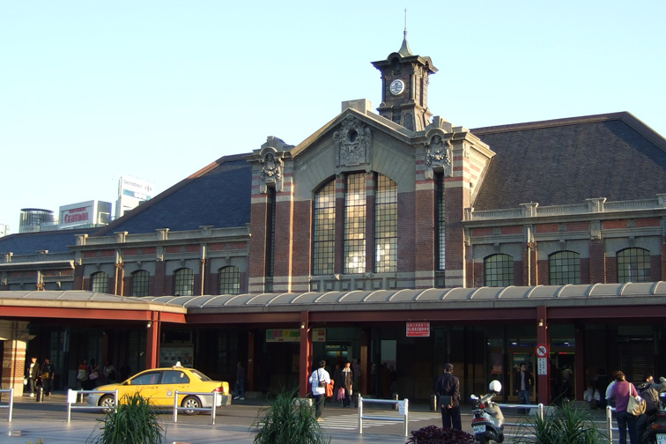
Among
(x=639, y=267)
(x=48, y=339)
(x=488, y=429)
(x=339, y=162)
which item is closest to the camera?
(x=488, y=429)

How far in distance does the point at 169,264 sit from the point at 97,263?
579 cm

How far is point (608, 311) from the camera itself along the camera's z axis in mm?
28688

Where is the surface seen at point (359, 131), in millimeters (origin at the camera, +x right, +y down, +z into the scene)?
(1429, -4773, 44410)

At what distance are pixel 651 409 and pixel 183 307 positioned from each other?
24.1 meters

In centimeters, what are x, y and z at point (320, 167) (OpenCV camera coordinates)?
(-68, -291, 4524)

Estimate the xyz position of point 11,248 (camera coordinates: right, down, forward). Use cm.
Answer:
(-2441, 206, 6438)

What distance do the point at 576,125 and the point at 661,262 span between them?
11474mm

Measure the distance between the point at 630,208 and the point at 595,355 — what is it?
7.12 m

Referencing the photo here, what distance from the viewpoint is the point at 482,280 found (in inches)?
1597

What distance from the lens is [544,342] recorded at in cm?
2910

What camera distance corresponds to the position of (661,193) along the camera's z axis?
126ft

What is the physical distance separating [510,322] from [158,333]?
1528 cm

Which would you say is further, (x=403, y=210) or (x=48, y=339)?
(x=48, y=339)

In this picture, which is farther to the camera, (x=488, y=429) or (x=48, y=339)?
(x=48, y=339)

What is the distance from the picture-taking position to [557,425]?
35.7 feet

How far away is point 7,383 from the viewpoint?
39.9 m

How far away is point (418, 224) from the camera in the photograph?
137ft

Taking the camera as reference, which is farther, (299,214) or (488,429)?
(299,214)

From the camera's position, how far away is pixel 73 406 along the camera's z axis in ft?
91.2

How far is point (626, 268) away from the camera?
123 ft

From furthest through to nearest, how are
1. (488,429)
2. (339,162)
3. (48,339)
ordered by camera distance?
(48,339)
(339,162)
(488,429)

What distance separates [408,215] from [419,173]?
2.21 metres
